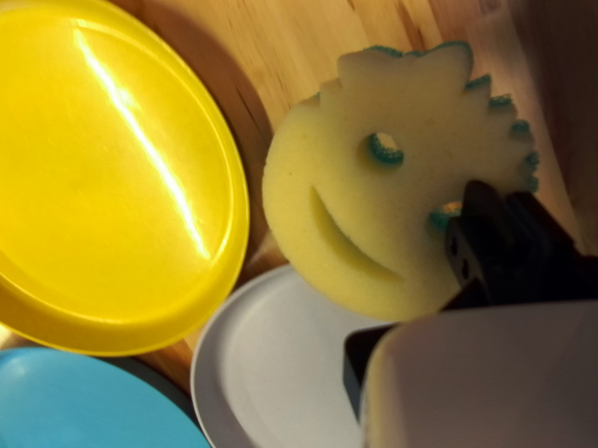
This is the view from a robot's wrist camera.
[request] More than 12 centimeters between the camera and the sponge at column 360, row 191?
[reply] yes
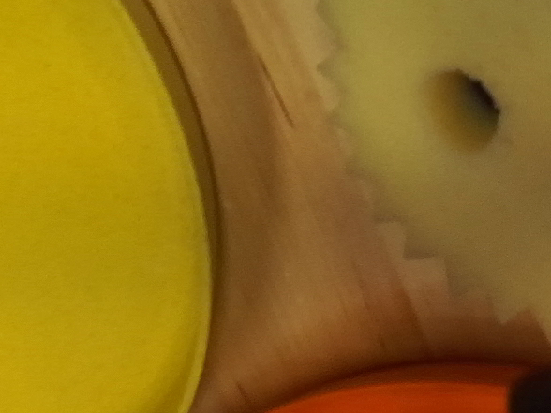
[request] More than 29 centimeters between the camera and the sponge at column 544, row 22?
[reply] no
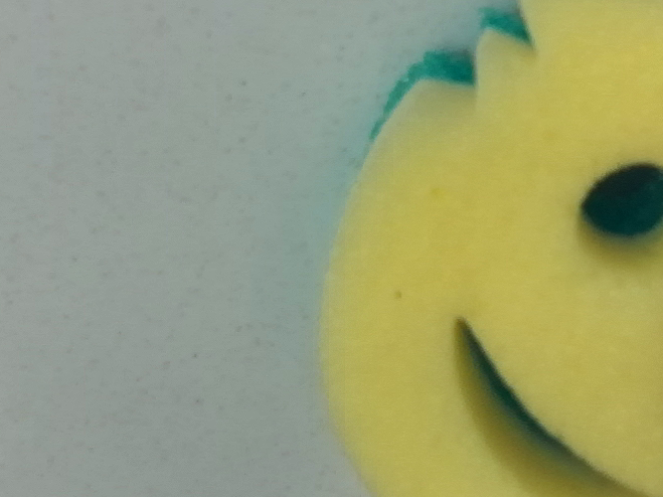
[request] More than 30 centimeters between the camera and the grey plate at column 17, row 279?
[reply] no
